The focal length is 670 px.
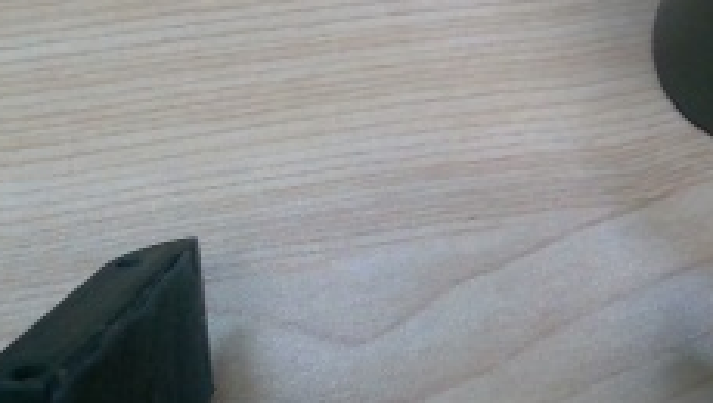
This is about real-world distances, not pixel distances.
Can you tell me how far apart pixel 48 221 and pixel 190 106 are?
32mm

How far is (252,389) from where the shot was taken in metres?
0.098

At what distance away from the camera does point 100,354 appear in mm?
65

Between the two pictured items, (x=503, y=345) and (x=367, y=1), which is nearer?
(x=503, y=345)

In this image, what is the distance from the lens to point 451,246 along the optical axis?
0.357 feet

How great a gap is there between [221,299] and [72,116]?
4.8cm

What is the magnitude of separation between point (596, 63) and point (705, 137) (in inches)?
0.97

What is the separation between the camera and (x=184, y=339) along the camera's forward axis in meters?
0.083

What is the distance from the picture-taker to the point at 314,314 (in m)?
0.104

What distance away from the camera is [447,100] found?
125mm

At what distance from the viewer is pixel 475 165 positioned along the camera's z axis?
117mm

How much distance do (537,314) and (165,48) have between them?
87mm

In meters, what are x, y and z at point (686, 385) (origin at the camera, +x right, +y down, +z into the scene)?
(0.049, 0.027, 0.094)

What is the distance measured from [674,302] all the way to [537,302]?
22 mm

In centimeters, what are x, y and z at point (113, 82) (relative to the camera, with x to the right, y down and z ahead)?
(-4.5, -2.2, 13.2)

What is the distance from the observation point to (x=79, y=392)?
0.201 ft

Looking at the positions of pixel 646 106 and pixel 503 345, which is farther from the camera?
pixel 646 106

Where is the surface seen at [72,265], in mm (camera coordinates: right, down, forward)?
(-45, 11, 111)

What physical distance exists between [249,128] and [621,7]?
78 mm

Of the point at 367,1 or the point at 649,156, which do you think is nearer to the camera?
the point at 649,156

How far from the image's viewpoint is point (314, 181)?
117 mm
